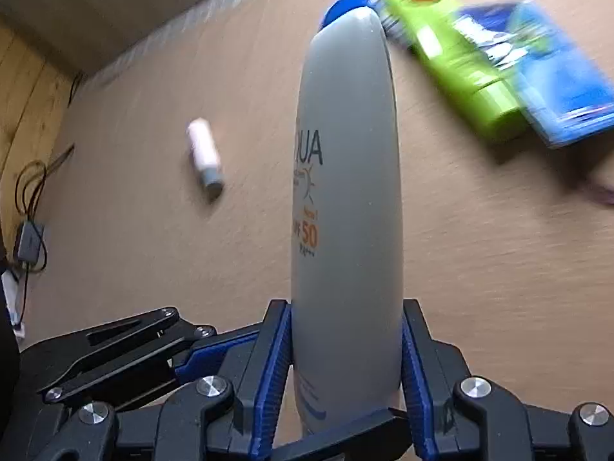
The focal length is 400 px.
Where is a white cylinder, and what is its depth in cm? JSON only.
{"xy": [348, 263], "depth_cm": 10.1}
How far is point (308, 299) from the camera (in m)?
0.106
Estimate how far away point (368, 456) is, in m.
0.082
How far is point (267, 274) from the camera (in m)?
0.243
